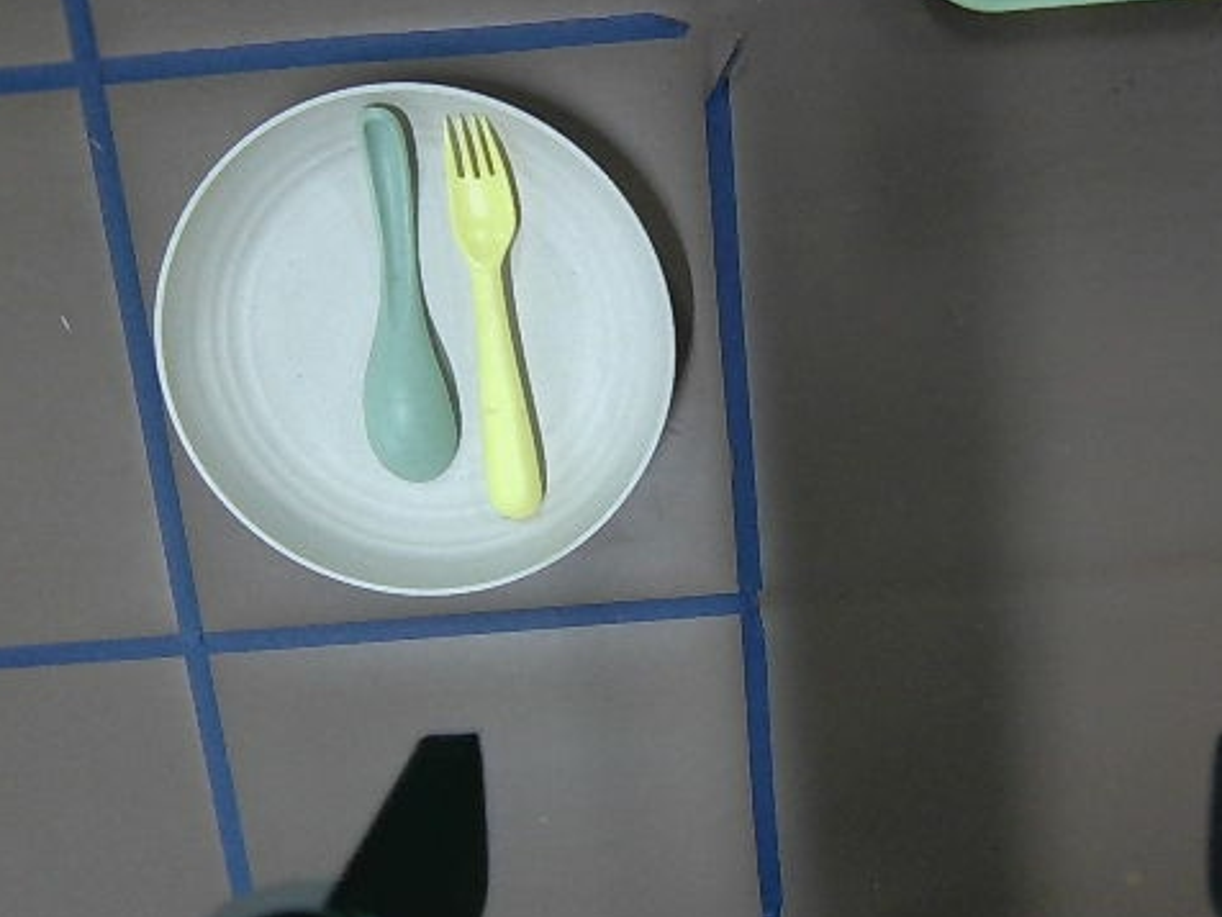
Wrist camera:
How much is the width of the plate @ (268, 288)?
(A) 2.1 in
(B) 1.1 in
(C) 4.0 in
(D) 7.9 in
D
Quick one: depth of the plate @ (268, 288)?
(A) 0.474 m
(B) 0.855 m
A
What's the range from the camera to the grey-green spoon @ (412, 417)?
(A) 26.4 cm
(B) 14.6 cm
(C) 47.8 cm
C
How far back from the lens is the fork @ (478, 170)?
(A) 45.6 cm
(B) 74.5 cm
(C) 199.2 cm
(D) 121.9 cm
A
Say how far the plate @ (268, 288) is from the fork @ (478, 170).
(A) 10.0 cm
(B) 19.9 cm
A
